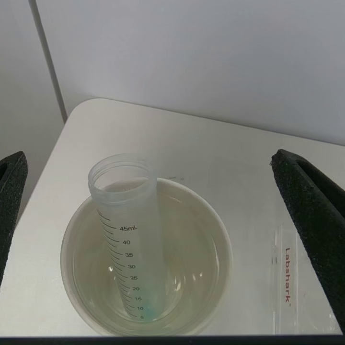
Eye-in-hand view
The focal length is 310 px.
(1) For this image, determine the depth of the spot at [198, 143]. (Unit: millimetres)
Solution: From the viewpoint of this photo, the spot at [198, 143] is 306 millimetres away.
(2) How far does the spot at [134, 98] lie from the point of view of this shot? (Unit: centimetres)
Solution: The spot at [134, 98] sits 30.9 centimetres from the camera.
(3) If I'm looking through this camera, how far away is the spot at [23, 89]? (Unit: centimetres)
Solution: In camera coordinates, the spot at [23, 89] has a depth of 33.2 centimetres.
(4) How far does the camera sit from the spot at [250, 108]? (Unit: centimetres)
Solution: The spot at [250, 108] lies at roughly 29.6 centimetres from the camera.
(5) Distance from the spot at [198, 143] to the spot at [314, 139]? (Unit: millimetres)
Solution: A straight line from the spot at [314, 139] to the spot at [198, 143] would be 110 millimetres long.
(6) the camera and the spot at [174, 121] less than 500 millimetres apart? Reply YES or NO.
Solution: YES.
